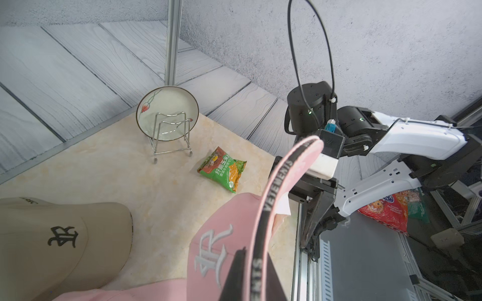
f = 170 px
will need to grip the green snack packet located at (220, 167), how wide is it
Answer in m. 0.127 m.
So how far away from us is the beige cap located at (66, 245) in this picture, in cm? 28.6 cm.
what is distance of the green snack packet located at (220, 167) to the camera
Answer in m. 0.549 m.
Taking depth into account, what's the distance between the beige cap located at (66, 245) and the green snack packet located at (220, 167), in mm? 361 mm.
